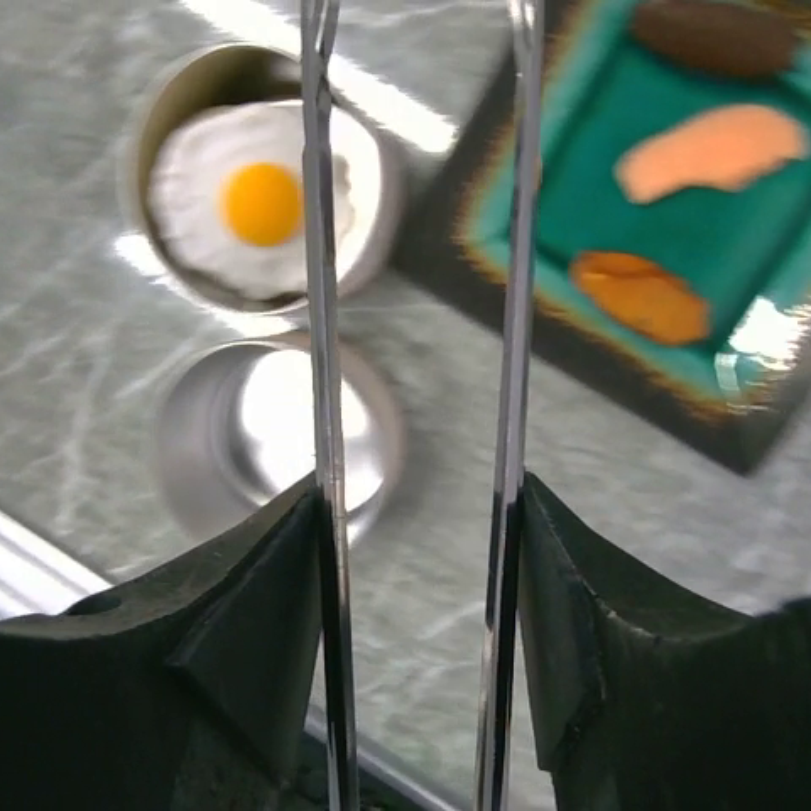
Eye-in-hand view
How far off is the tray at <791, 257> from the egg tin at <223, 75>? (Unit: inches)
=> 10.7 inches
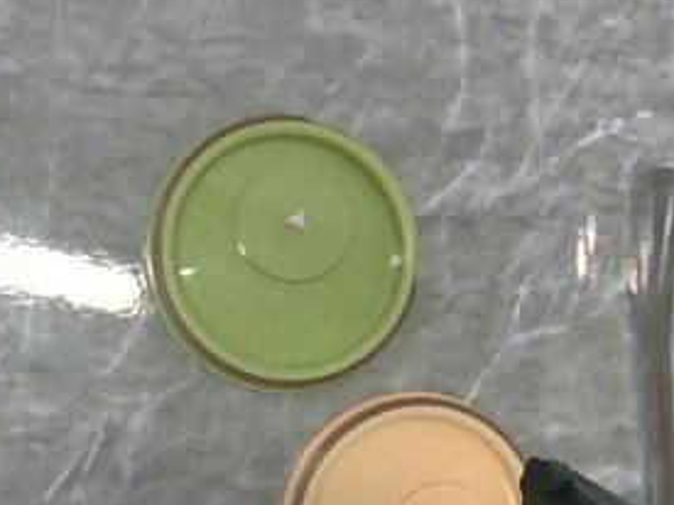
How far off is the green lid at <280, 236> from the tan lid at <400, 498>? (Unit: inches)
=> 4.7 inches
